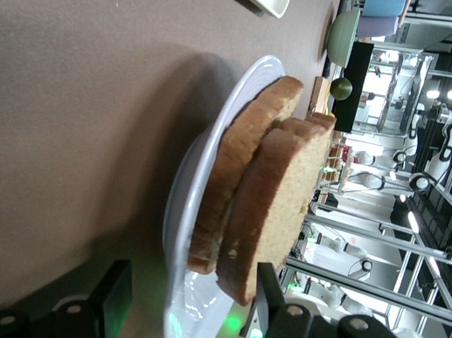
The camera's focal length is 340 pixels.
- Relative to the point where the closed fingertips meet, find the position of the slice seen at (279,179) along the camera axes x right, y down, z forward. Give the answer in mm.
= 42, -53, 1
